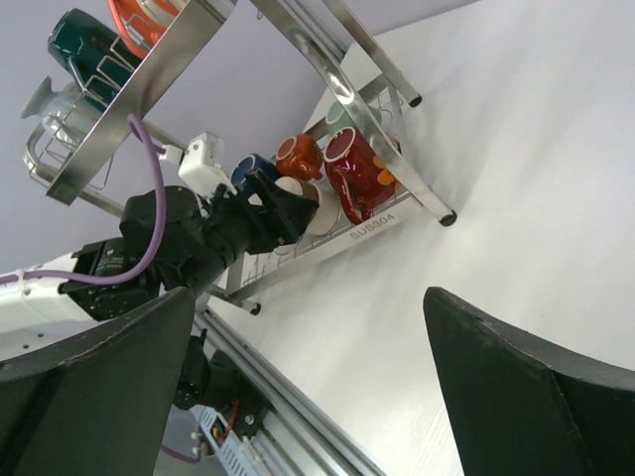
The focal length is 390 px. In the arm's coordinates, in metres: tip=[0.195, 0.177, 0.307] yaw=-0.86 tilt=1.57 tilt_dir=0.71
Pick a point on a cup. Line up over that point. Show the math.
Cup: at (353, 173)
Where the gripper would land: (553, 436)
Error right in the picture ≈ -0.094 m
Error up in the picture ≈ 0.304 m
Picture right, in the arm's axes = (cos(yaw), sin(yaw)) = (cos(-0.86), sin(-0.86)) = (0.652, -0.758)
Picture up, in the arm's axes = (-sin(yaw), cos(yaw)) = (0.758, 0.652)
Move = error right * picture right + error up * picture up = -0.094 * (0.652, -0.758) + 0.304 * (0.758, 0.652) = (0.169, 0.269) m
Goal = tip + move = (0.195, 0.177) + (0.169, 0.269) = (0.364, 0.446) m
Distance to move = sqrt(0.169^2 + 0.269^2) = 0.318 m
Lined up before moving (within 0.02 m)? 0.318 >= 0.02, so no
